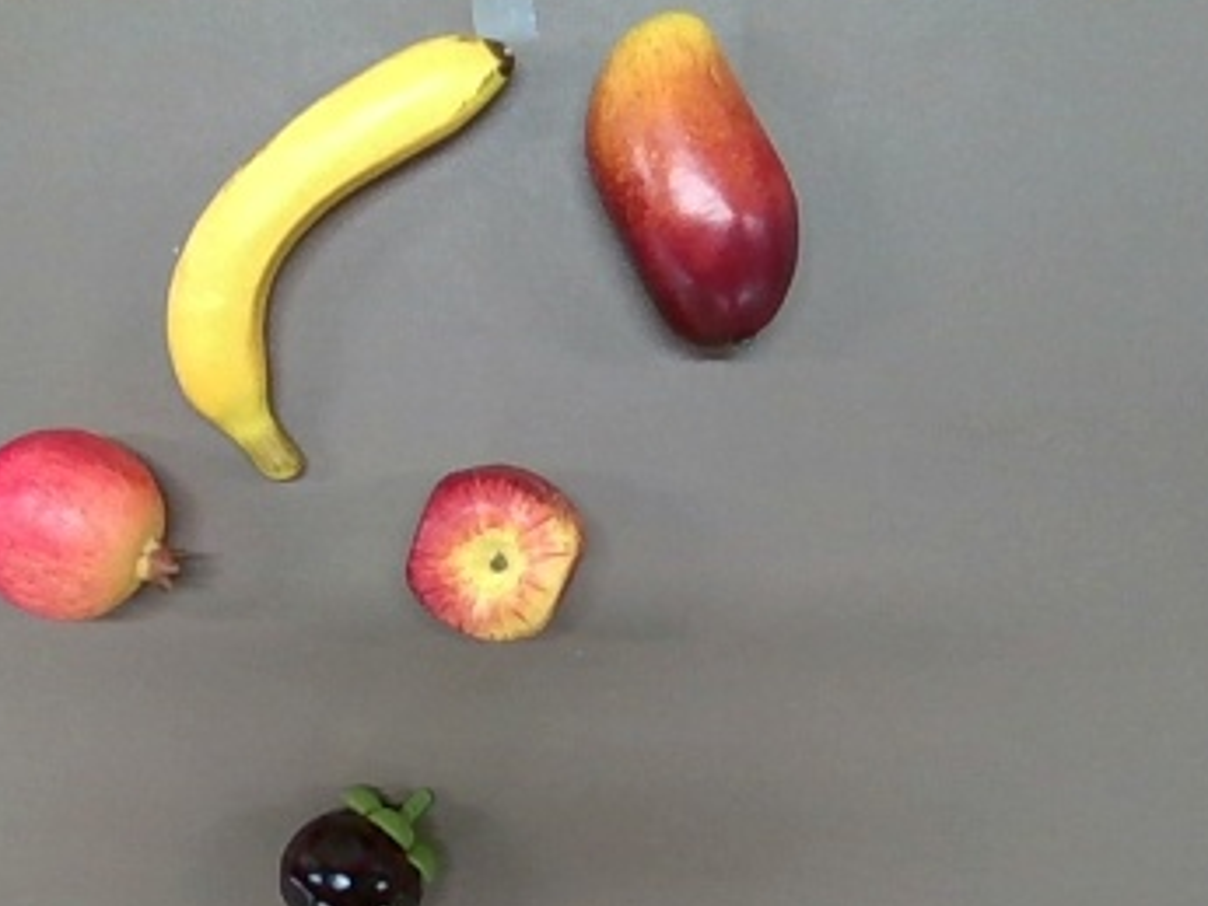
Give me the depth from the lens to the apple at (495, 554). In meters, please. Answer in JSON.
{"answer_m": 0.514}
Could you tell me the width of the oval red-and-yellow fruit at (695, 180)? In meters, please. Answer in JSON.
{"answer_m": 0.063}
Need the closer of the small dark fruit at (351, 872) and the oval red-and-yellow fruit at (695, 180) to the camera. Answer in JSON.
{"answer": "oval red-and-yellow fruit"}
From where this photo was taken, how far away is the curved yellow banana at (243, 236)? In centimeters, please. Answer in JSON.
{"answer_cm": 51.5}
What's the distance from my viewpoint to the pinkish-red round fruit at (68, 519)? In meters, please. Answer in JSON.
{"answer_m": 0.520}
